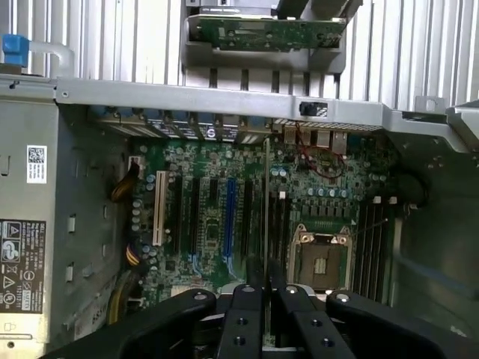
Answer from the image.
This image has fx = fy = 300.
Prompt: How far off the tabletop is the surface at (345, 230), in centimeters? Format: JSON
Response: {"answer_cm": 2.3}

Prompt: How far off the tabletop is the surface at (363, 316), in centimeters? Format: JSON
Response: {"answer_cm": 28.7}

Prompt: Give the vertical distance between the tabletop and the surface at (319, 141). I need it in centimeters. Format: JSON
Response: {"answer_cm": 4.9}

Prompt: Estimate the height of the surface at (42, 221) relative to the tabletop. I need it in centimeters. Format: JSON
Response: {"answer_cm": 16.5}

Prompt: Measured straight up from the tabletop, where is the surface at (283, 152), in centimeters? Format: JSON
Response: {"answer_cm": 2.2}

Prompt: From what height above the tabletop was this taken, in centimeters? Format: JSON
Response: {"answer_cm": 37.3}

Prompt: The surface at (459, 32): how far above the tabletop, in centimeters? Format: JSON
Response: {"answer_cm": 0.0}

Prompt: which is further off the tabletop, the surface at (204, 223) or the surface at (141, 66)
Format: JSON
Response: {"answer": "surface at (204, 223)"}

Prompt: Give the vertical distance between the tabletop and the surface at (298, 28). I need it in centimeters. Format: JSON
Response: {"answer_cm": 7.1}

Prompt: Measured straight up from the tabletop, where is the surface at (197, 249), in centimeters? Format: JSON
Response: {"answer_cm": 2.1}

